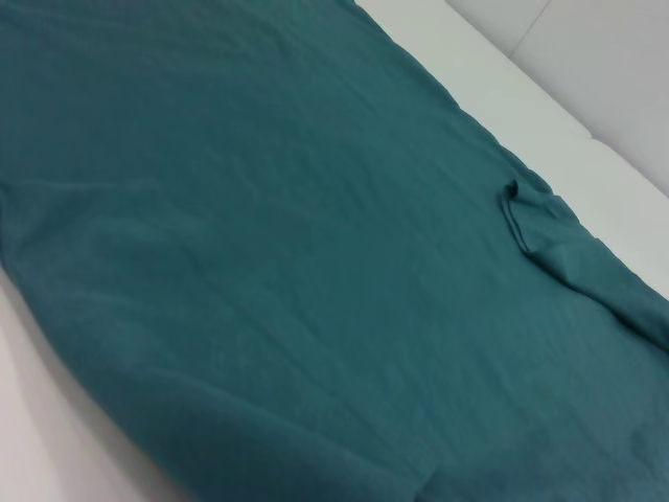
From point [28, 477], how far is point [102, 93], in centimeters?
Answer: 23.1
Can you tell if point [210, 177] is closer to the camera than point [151, 49]?
Answer: Yes.
what is distance between point [151, 49] and point [471, 293]
[centimeters]
Answer: 26.8
Estimate the camera's range to point [102, 93]. [centimeters]
Answer: 36.4
Guess how far point [317, 406] is from the lens. [centimeters]
Answer: 26.6
Please give distance of point [442, 477] from point [210, 177]. [centimeters]
Answer: 19.7
